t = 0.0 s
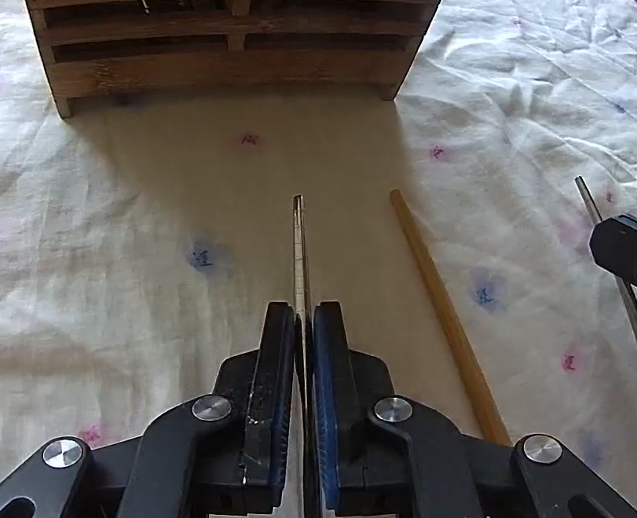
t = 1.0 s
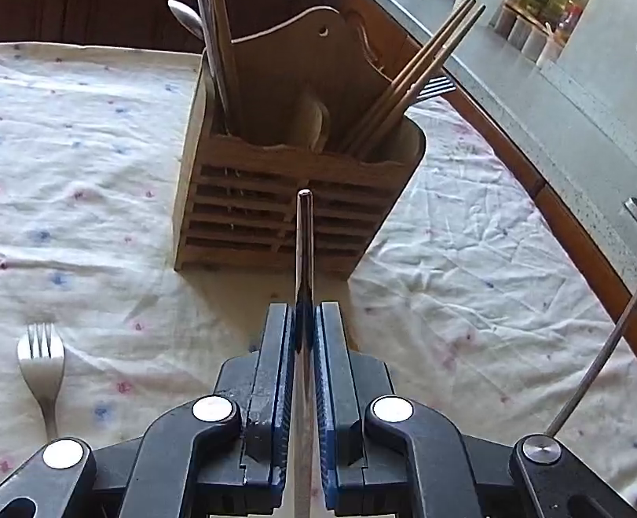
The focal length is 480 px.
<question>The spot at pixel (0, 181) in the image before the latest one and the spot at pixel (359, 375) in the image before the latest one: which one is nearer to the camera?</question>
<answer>The closer one is the spot at pixel (359, 375) in the image before the latest one.</answer>
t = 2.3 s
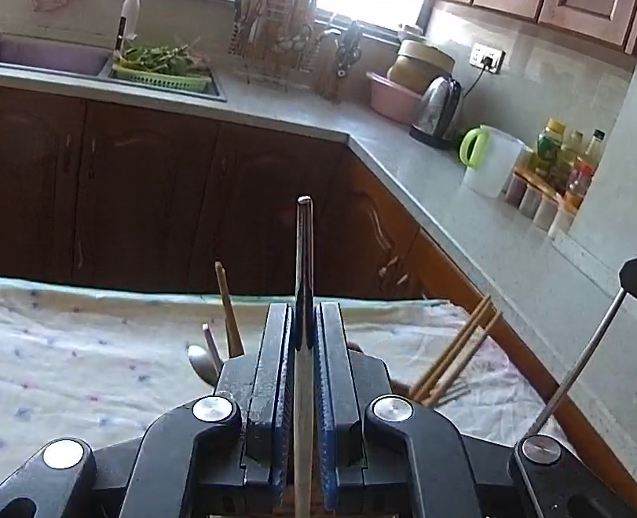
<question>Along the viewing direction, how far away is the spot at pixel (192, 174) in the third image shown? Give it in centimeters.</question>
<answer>Maybe 125.5 cm.</answer>
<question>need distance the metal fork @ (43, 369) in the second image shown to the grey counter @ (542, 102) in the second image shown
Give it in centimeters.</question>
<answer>It's about 85.0 cm.</answer>
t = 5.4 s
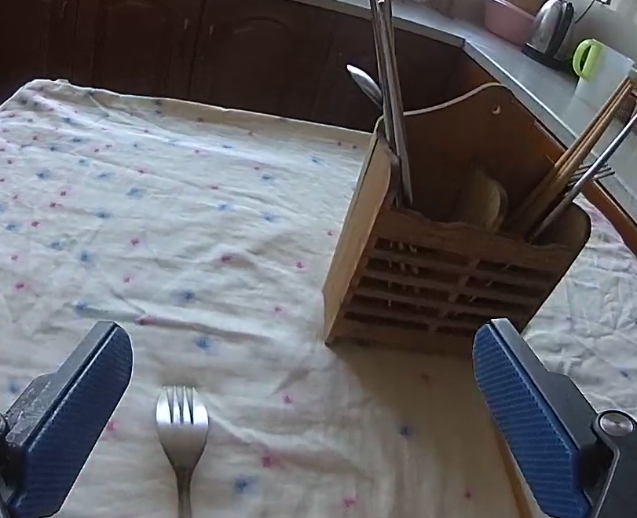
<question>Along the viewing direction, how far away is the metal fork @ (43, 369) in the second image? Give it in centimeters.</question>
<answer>It's about 23.5 cm away.</answer>
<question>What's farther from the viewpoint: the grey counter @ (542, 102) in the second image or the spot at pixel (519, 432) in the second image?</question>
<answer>The grey counter @ (542, 102) in the second image, by depth.</answer>
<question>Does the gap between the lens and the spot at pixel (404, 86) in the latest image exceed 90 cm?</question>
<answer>Yes.</answer>
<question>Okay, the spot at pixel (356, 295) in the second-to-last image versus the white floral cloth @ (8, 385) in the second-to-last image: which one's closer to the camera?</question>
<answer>That would be the white floral cloth @ (8, 385) in the second-to-last image.</answer>
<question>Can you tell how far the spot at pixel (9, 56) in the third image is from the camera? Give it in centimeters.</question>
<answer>It's roughly 123.2 cm from the lens.</answer>
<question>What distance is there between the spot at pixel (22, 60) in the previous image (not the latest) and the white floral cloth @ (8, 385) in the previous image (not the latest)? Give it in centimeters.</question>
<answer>About 133.1 cm, straight-line.</answer>
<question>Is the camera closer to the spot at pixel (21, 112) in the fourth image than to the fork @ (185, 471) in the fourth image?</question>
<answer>No.</answer>
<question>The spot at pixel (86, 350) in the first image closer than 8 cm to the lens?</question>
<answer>No.</answer>
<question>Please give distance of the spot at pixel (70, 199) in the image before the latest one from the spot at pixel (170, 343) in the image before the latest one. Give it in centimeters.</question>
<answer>I'd say 87.7 cm.</answer>
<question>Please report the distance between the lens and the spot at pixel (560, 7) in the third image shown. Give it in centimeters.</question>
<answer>The depth is 91.7 cm.</answer>
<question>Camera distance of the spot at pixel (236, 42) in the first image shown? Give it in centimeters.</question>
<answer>15.2 cm, roughly.</answer>
